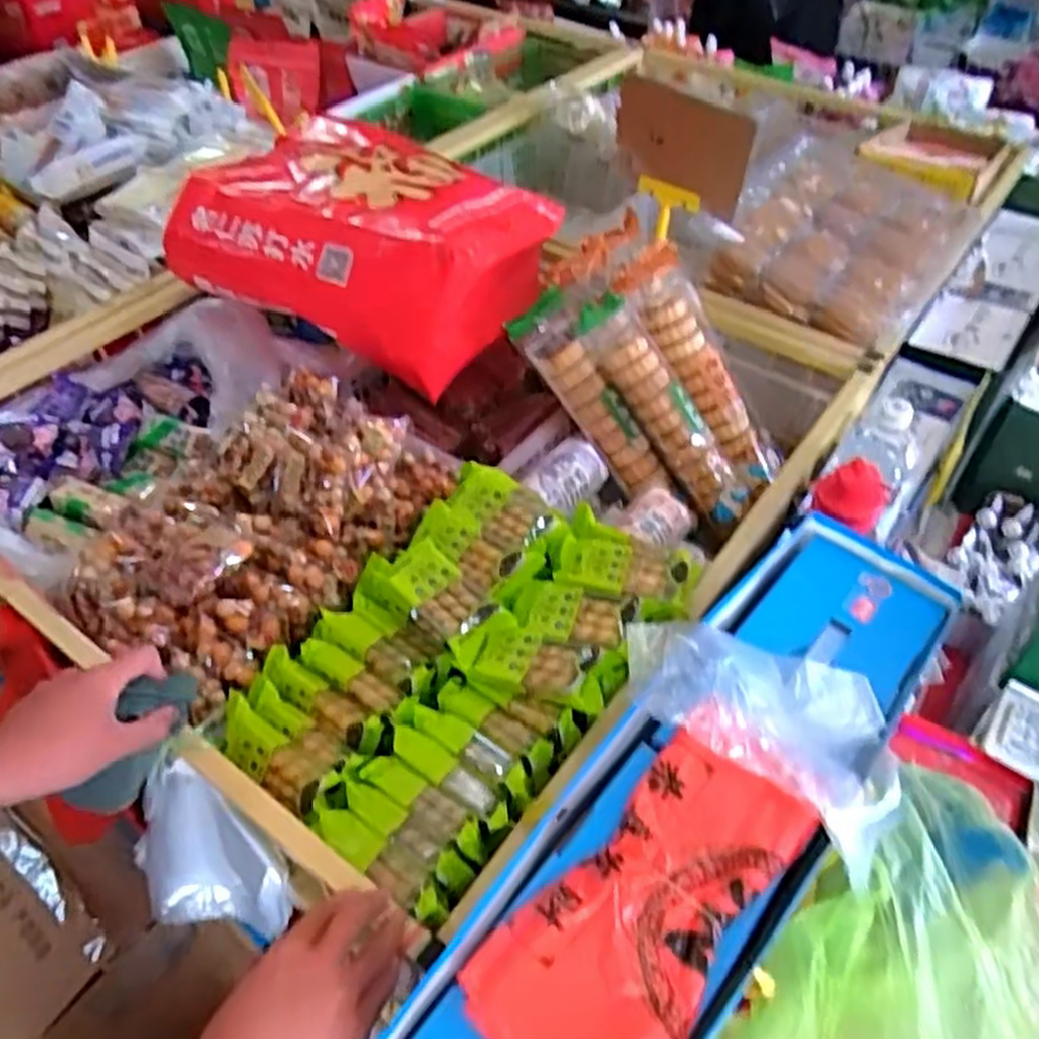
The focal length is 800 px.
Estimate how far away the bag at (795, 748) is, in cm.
57.5
